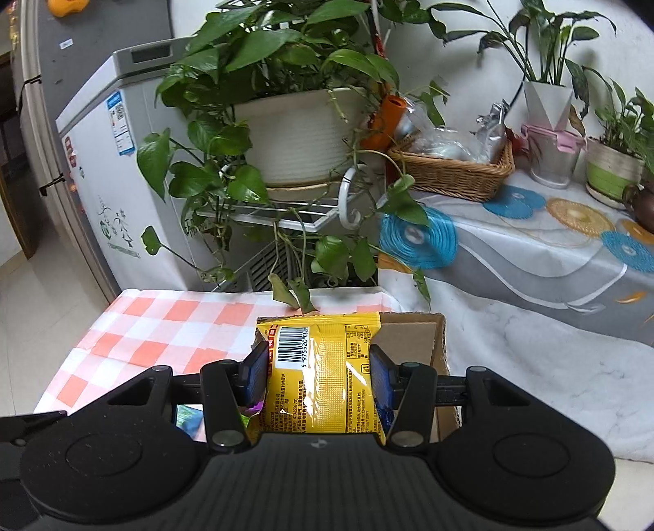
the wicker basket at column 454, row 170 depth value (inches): 14
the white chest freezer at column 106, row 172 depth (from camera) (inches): 18
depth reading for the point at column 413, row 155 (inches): 15
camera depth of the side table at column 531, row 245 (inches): 11
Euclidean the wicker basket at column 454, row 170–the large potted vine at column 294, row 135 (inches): 8
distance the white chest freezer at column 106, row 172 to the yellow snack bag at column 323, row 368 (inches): 24
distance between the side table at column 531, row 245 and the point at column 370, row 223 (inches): 9
